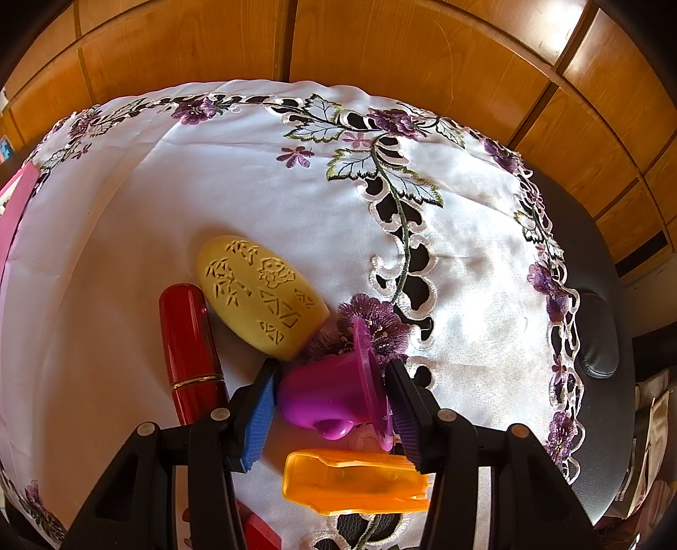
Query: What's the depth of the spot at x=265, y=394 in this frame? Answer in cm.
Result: 9 centimeters
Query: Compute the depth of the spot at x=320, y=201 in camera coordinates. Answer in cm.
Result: 17 centimeters
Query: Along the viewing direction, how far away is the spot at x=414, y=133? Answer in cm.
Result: 22 centimeters
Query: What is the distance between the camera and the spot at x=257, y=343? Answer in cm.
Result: 11 centimeters
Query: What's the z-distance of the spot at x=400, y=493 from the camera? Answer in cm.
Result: 10 centimeters
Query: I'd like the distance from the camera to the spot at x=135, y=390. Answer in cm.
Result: 10 centimeters
